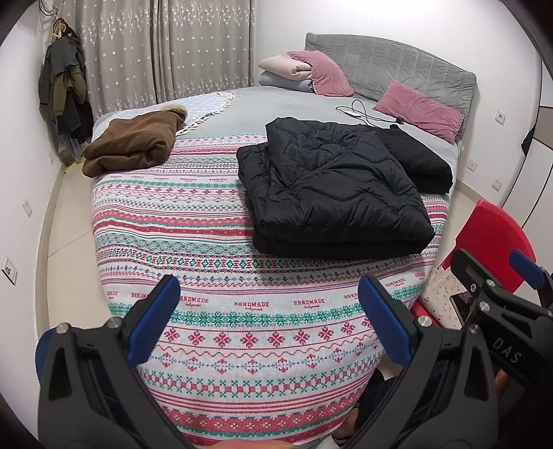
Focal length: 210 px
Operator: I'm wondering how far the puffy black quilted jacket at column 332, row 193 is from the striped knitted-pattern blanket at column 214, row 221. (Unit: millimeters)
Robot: 176 mm
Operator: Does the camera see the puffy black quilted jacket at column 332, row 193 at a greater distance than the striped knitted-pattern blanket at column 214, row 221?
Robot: No
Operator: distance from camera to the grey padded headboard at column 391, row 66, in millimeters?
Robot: 1125 mm
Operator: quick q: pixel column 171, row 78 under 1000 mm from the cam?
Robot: No
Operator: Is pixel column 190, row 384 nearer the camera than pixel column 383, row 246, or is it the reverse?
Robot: Pixel column 190, row 384
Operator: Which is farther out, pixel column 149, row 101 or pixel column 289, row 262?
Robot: Pixel column 149, row 101
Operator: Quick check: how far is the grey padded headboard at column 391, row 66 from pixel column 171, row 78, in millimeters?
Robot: 2122 mm
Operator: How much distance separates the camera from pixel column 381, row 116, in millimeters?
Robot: 1110 mm
